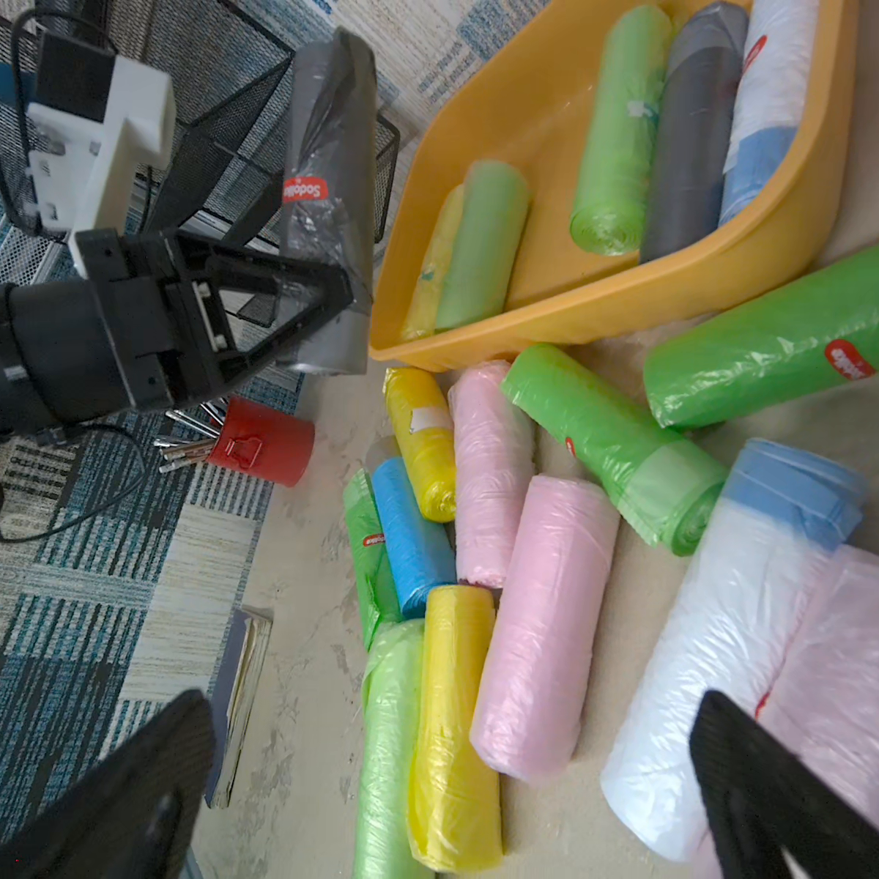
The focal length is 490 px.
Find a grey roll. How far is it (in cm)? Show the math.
Location: (330, 160)
Edge pixels: (284, 200), (373, 202)
Size in the image = √((373 - 284)² + (202 - 200)²) = 89 px
Physical size ≈ 4.5 cm
Depth = focal length × physical size / size in the image = 490 × 4.5 / 89 = 24.8 cm
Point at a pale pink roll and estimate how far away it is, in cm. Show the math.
Location: (491, 425)
Edge pixels: (489, 362), (499, 587)
Size in the image = √((499 - 489)² + (587 - 362)²) = 225 px
Physical size ≈ 13.9 cm
Depth = focal length × physical size / size in the image = 490 × 13.9 / 225 = 30.3 cm
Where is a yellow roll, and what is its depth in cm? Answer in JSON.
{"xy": [453, 803], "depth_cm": 26.0}
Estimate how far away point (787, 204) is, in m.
0.19
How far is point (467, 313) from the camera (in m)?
0.39
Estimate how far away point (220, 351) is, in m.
0.22
